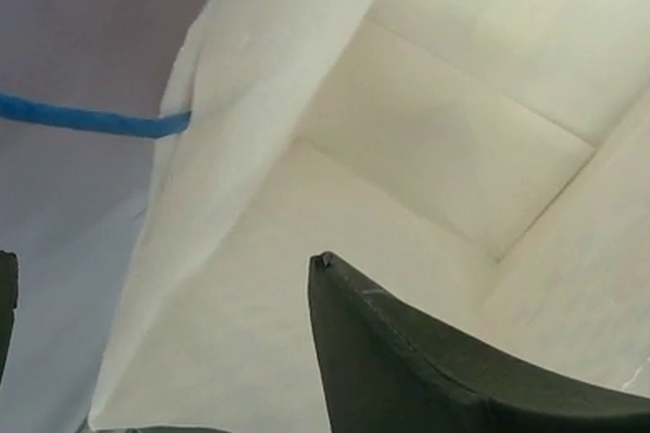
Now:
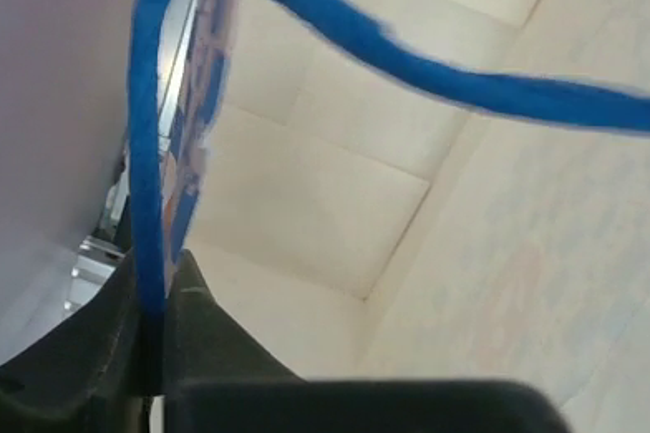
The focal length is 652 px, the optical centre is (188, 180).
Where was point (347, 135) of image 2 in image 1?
[515, 83]
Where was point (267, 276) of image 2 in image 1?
[401, 215]
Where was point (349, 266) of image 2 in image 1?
[487, 221]
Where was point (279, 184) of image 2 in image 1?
[432, 125]
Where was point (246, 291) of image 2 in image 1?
[378, 223]
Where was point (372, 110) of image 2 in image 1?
[548, 61]
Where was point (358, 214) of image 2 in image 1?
[509, 169]
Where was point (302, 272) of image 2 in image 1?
[437, 220]
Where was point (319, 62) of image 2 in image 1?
[501, 3]
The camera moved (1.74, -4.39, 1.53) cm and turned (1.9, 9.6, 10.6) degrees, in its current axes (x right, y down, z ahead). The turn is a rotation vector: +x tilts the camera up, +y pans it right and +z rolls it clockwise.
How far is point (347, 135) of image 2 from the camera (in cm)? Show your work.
In image 1: (515, 83)
Lens distortion: small
Without the rotation = (515, 83) rotated by (-1.9, -9.6, -10.6) degrees = (368, 66)
Parallax in y = 66 - 135 = -69 px
Pixels from centre = 66 - 180 = -114 px
Depth = (focal length · move down - pixels from centre · move ahead) / parallax = (652 · (-4.39) - (-114) · 1.53) / (-69) = (-2862.28 - (-174.42)) / (-69) = -2687.86 / (-69) = 39.0 cm
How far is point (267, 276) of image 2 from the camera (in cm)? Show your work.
In image 1: (401, 215)
Lens distortion: small
Without the rotation = (401, 215) rotated by (-1.9, -9.6, -10.6) degrees = (291, 206)
Parallax in y = 206 - 276 = -70 px
Pixels from centre = 206 - 180 = 26 px
Depth = (focal length · move down - pixels from centre · move ahead) / parallax = (652 · (-4.39) - 26 · 1.53) / (-70) = (-2862.28 - 39.78) / (-70) = -2902.06 / (-70) = 41.5 cm
